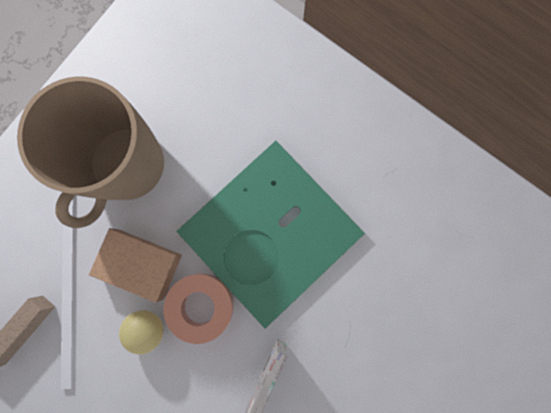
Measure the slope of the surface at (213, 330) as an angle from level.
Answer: about 0°
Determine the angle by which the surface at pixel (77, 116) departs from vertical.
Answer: about 4°
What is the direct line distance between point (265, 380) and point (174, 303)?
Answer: about 112 mm
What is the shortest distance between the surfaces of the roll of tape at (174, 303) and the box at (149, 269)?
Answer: about 5 mm
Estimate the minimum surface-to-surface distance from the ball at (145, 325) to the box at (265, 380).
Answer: about 100 mm
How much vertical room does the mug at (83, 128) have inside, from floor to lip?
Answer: about 107 mm
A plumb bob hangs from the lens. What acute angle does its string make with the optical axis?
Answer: about 6°
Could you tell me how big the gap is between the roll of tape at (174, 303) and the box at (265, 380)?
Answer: about 49 mm
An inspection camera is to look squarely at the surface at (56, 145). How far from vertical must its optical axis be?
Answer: about 86°
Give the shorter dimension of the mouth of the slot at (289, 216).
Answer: about 10 mm
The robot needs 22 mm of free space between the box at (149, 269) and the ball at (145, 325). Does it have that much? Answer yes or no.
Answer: no
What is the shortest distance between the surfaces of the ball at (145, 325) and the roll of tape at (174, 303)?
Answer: about 4 mm
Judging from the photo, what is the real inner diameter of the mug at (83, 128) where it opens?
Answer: about 84 mm
